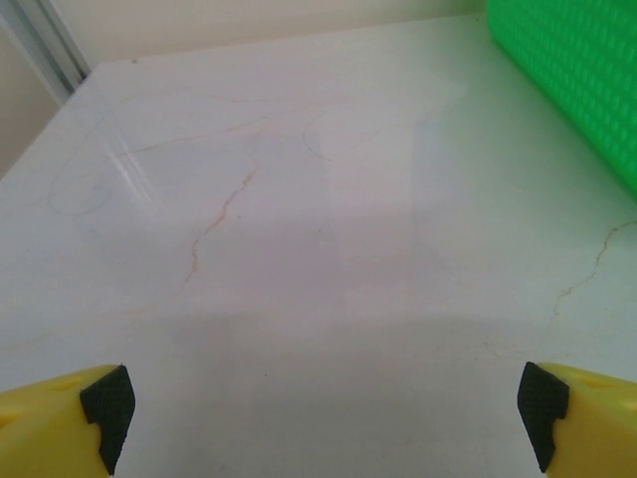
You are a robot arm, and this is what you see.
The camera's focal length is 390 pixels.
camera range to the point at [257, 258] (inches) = 8.5
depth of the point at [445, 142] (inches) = 10.2
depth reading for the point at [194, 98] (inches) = 13.6
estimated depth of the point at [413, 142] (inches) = 10.3
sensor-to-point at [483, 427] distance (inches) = 5.7
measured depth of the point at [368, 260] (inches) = 8.0
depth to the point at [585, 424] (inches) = 2.8
